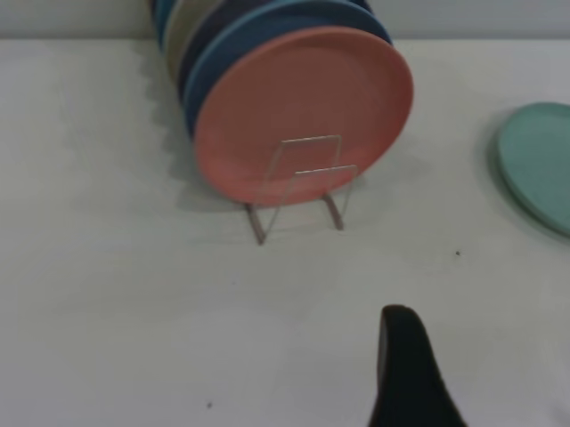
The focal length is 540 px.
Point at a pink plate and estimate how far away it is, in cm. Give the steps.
Pixel: (323, 80)
Edge pixels: (199, 166), (405, 63)
Size in the image = √((405 − 199)² + (166 − 63)²) = 230 px
True size ≈ 19.6 cm
Distance from the camera = focal length × true size ÷ size in the image = 540 × 19.6 ÷ 230 = 46.0 cm
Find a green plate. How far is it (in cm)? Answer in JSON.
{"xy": [533, 147], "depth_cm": 66.1}
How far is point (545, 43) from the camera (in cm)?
80.5
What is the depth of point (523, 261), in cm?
57.3
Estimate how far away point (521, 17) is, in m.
0.771
